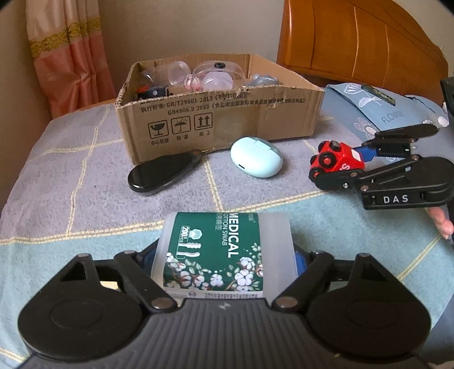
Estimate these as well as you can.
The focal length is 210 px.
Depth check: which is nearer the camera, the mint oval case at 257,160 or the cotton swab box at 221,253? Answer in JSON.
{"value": "cotton swab box"}

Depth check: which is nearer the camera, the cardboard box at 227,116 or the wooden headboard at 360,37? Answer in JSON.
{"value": "cardboard box"}

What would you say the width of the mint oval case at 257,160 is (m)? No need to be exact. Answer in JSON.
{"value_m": 0.06}

